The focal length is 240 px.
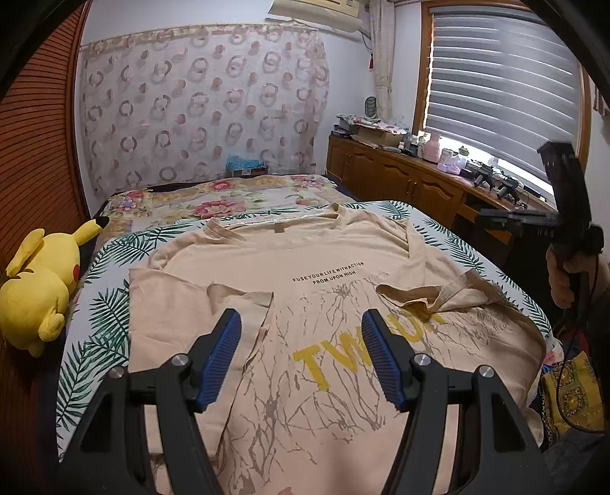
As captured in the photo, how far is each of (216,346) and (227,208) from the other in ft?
3.548

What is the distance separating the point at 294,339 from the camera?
0.685 feet

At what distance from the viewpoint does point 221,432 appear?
0.125m

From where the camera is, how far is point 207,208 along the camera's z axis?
42.13 inches

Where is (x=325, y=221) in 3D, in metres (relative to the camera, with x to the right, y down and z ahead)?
(0.041, -0.055, 0.409)

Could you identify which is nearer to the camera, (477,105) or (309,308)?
(309,308)

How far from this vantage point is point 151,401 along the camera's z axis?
5.7 centimetres

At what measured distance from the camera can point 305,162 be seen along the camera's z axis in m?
2.186

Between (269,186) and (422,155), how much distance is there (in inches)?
48.42

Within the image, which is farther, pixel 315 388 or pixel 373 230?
pixel 373 230

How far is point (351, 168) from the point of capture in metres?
2.016

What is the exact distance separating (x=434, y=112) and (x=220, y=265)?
2.103m

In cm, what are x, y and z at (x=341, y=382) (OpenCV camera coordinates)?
(3.3, 10.9, 17.4)

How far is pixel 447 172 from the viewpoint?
4.096 ft

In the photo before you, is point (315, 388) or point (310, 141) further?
point (310, 141)

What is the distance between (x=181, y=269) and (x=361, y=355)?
0.233 meters

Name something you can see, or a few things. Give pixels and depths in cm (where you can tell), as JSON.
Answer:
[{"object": "wooden cabinet", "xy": [400, 178], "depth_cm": 151.1}, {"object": "beige T-shirt", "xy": [324, 266], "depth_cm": 30.6}, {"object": "wooden wardrobe", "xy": [34, 152]}, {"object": "yellow plush toy", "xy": [41, 289]}]

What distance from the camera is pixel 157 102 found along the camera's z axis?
131.4 centimetres
